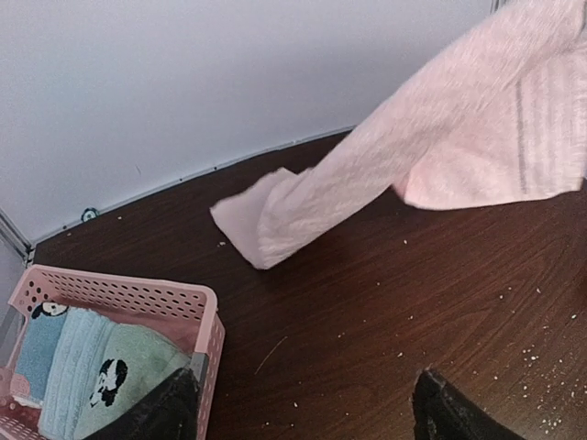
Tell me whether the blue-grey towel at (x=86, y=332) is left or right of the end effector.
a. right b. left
b. left
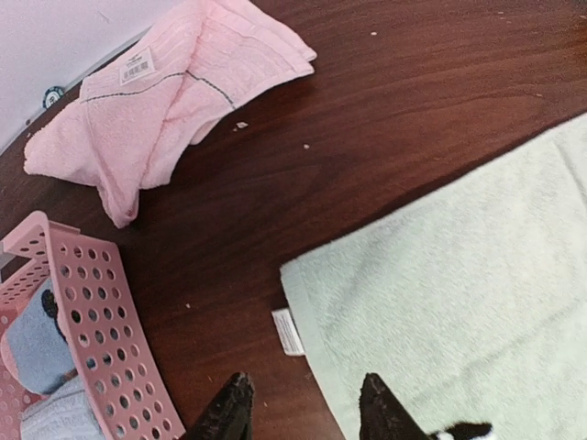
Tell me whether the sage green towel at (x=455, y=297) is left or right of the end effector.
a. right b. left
a. right
